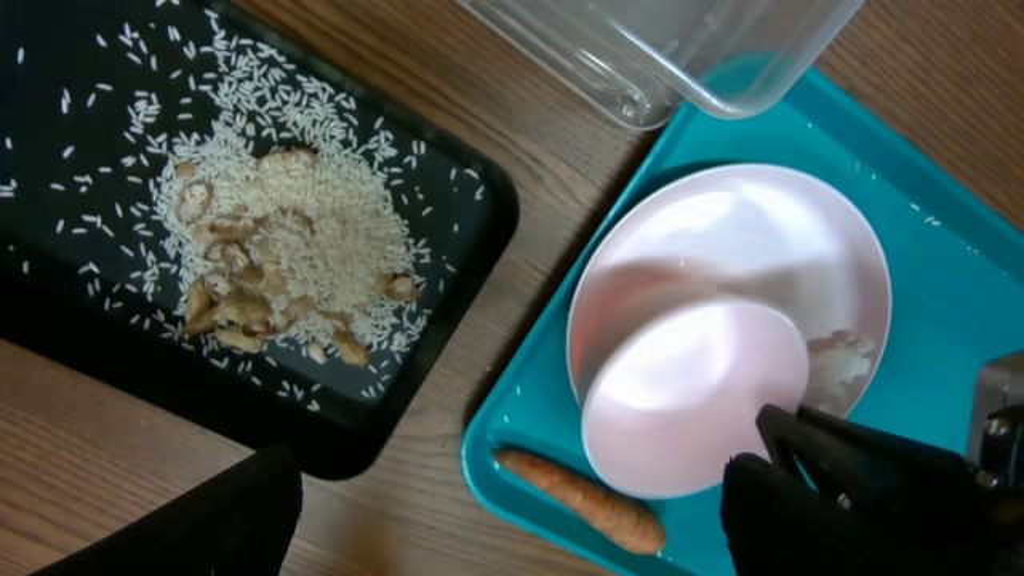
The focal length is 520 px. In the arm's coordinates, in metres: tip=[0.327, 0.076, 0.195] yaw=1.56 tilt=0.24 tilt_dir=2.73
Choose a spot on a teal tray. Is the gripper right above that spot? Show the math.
Teal tray: pixel (954, 247)
Going straight down, the gripper lands at: (478, 266)
Error right in the picture ≈ 0.284 m
Error up in the picture ≈ 0.010 m
Picture right, in the arm's axes = (cos(yaw), sin(yaw)) = (cos(1.56), sin(1.56)) = (0.011, 1.000)
Picture up, in the arm's axes = (-sin(yaw), cos(yaw)) = (-1.000, 0.011)
Move = error right * picture right + error up * picture up = 0.284 * (0.011, 1.000) + 0.010 * (-1.000, 0.011) = (-0.007, 0.284) m
New position = tip + move = (0.327, 0.076) + (-0.007, 0.284) = (0.320, 0.360) m
Distance to move = sqrt((-0.007)^2 + 0.284^2) = 0.284 m
Lined up (within 0.02 m)? 0.284 >= 0.02, so no
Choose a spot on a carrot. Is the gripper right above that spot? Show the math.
Carrot: pixel (620, 519)
Going straight down, the gripper lands at: (478, 266)
Error right in the picture ≈ 0.085 m
Error up in the picture ≈ -0.153 m
Picture right, in the arm's axes = (cos(yaw), sin(yaw)) = (cos(1.56), sin(1.56)) = (0.011, 1.000)
Picture up, in the arm's axes = (-sin(yaw), cos(yaw)) = (-1.000, 0.011)
Move = error right * picture right + error up * picture up = 0.085 * (0.011, 1.000) + (-0.153) * (-1.000, 0.011) = (0.154, 0.083) m
New position = tip + move = (0.327, 0.076) + (0.154, 0.083) = (0.481, 0.159) m
Distance to move = sqrt(0.154^2 + 0.083^2) = 0.175 m
Lined up (within 0.02 m)? 0.175 >= 0.02, so no
